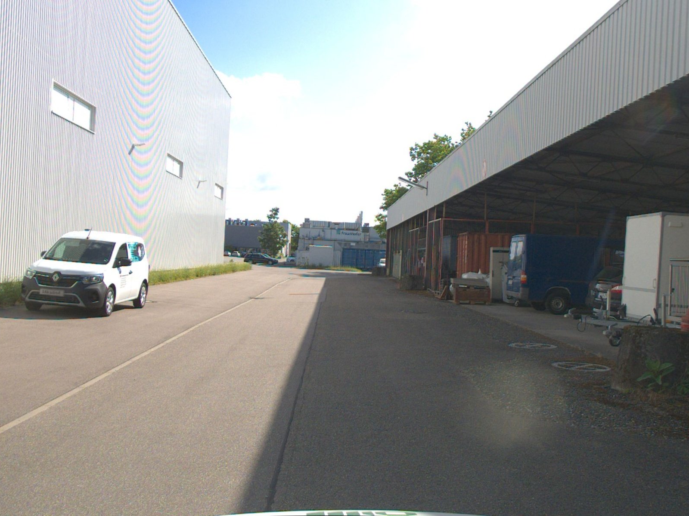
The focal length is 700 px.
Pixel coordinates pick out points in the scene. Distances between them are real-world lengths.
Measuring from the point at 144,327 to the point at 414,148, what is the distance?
60898mm

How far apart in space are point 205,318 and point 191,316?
47 cm

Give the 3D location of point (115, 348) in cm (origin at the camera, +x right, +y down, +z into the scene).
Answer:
(-364, 137, 1094)

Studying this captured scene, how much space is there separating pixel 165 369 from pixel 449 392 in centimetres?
384

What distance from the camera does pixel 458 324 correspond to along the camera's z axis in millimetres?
16743

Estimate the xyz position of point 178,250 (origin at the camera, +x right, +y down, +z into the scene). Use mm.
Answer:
(-10409, -439, 43407)

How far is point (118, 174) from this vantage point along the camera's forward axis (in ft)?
100

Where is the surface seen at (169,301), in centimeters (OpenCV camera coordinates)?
(-525, 125, 2078)

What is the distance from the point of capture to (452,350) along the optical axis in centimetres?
1178

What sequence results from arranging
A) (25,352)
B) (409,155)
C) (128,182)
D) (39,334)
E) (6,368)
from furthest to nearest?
(409,155) > (128,182) > (39,334) > (25,352) > (6,368)

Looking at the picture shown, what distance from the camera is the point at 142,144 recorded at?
32545 mm

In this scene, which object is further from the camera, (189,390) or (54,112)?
(54,112)

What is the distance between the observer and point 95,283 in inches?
576

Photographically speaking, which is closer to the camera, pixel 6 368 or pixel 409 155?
pixel 6 368

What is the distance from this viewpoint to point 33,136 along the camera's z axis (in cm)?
2174

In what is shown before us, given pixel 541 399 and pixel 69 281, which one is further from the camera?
pixel 69 281

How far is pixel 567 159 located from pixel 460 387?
64.7 ft

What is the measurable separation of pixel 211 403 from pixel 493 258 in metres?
19.7

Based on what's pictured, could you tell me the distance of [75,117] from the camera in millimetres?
25568

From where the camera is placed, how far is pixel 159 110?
1458 inches

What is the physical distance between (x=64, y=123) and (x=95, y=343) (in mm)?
15397

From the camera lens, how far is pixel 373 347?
11.9 metres

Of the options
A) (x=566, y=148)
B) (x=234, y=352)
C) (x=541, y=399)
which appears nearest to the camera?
(x=541, y=399)
